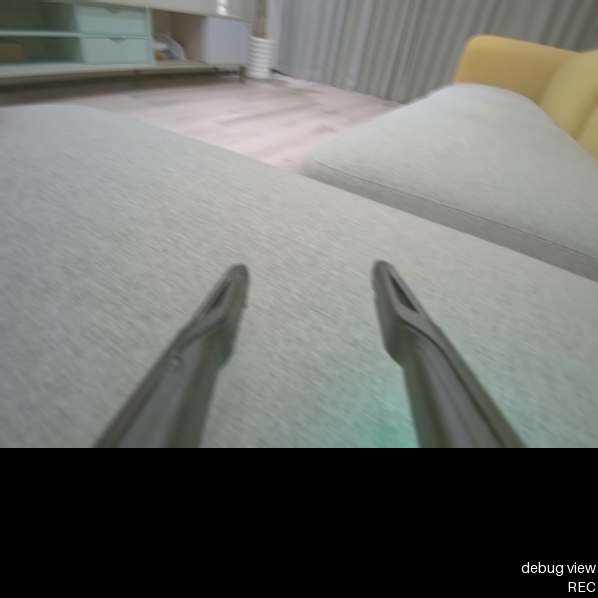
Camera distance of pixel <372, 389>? 0.107 m
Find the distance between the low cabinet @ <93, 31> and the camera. 1.756 m
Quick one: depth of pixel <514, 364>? 0.125 m
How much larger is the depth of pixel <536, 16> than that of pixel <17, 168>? 2.325 m
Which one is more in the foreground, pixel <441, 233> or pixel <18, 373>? pixel <18, 373>
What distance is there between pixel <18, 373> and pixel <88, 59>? 2.236 m
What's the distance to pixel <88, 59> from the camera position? 1.789 m
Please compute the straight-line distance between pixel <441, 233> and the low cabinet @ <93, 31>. 2.237 m
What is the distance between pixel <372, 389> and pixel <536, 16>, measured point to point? 3.601 m
